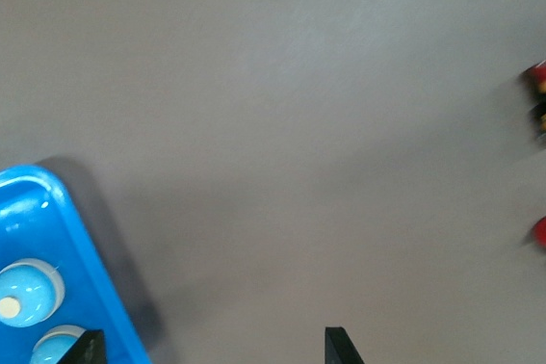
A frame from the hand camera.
Question: Tell me which way, left or right, the TCP should go for the blue tray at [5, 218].
Answer: Left.

Question: Which one, up or down in the camera frame, makes the tool point straight at the blue tray?
Answer: Up.

Question: Report the distance the blue tray lies ahead of the fingertips along the gripper's heading.
Answer: Around 7.9 inches.

